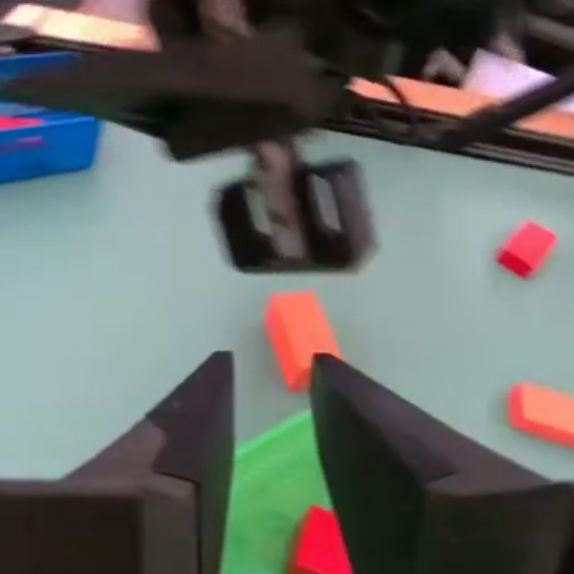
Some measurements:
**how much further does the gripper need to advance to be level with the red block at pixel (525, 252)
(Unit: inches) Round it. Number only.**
13

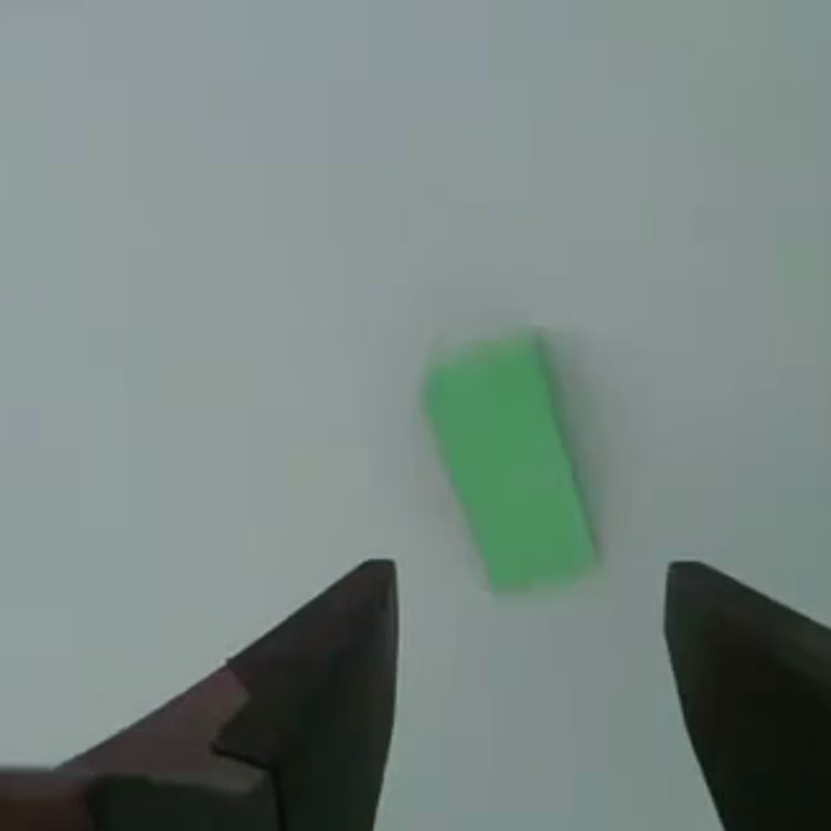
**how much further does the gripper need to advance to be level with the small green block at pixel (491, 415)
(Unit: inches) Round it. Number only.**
4

